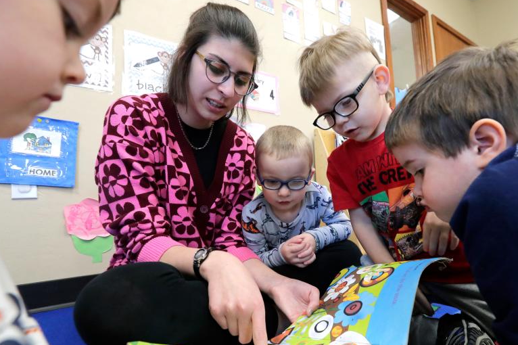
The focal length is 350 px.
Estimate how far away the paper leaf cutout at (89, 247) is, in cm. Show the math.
Edge pixels: (72, 244), (113, 243)
Real size ≈ 14.0 cm
Apparent size = √((113 - 72)² + (244 - 243)²) = 41 px
Distance = focal length · real size / apparent size = 350 · 14.0 / 41 = 119.5 cm
